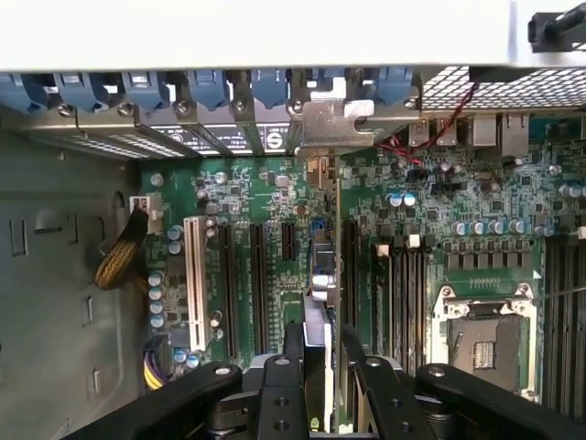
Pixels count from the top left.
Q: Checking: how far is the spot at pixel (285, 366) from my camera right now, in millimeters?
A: 105 mm
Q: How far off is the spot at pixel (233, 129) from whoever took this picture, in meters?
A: 0.145 m
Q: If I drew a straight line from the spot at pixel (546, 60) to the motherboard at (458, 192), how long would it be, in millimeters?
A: 160 mm
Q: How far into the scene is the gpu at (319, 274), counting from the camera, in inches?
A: 5.7 in
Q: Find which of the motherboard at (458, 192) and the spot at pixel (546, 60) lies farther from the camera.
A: the motherboard at (458, 192)
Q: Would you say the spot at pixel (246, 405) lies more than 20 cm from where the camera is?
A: nope
